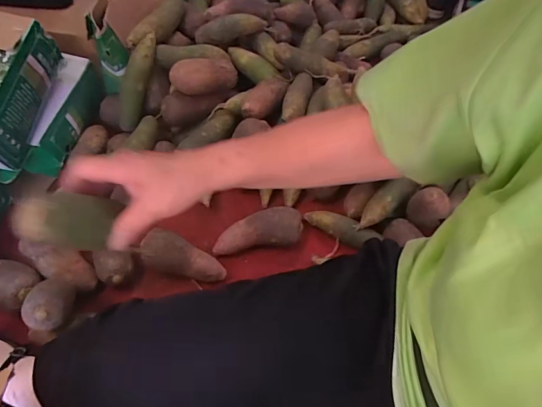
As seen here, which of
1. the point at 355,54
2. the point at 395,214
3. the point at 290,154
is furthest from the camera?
the point at 355,54

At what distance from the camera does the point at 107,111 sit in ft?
2.984

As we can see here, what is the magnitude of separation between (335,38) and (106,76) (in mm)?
627

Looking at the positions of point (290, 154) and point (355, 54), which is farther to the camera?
point (355, 54)

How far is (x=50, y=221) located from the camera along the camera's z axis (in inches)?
11.64

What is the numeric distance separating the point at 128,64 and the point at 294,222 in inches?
19.53

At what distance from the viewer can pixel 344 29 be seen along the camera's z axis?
4.001ft

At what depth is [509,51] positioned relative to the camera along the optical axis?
22.6cm

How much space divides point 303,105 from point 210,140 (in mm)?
217

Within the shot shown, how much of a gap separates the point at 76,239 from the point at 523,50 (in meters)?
0.333

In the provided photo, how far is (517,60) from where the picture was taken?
223 millimetres

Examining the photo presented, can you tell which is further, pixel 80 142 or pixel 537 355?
pixel 80 142

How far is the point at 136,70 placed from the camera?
0.839m

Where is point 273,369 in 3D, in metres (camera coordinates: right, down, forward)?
(0.002, 0.151, 0.354)

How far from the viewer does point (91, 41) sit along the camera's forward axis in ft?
2.790

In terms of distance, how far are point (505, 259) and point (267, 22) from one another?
965mm

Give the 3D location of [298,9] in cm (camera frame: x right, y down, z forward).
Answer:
(7.6, -55.2, 112.1)

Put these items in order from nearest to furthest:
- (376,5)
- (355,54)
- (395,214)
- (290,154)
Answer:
(290,154)
(395,214)
(355,54)
(376,5)

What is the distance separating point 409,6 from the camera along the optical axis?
1336 mm

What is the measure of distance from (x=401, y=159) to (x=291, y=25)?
0.959 meters

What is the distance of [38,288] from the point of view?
21.74 inches

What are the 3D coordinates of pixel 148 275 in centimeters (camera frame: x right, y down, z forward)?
(-23.5, 13.7, 72.6)

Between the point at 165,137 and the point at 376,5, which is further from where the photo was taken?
the point at 376,5
